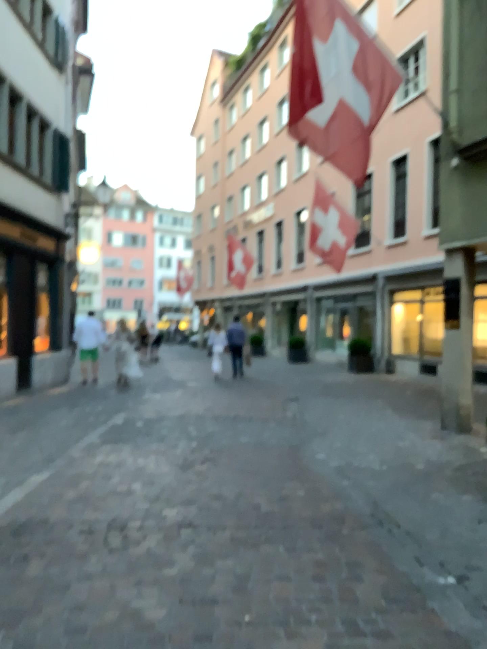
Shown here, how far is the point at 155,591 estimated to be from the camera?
8.88 ft

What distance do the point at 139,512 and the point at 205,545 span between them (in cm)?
73

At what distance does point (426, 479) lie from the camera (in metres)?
4.84

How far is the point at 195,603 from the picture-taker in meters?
2.59

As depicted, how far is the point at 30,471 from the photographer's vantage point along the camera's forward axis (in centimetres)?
473

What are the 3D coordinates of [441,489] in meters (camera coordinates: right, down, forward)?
(1.66, 1.43, 4.58)

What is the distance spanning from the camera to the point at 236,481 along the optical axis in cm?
461

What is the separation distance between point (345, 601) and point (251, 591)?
1.51ft

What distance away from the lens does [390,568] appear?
10.2 ft

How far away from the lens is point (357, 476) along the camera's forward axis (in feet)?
16.0

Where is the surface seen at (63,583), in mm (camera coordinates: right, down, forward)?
(-908, 1348, 2789)

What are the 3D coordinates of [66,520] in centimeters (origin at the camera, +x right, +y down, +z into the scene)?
(-118, 136, 368)

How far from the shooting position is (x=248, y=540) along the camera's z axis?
338 centimetres

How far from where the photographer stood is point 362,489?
4.55 metres
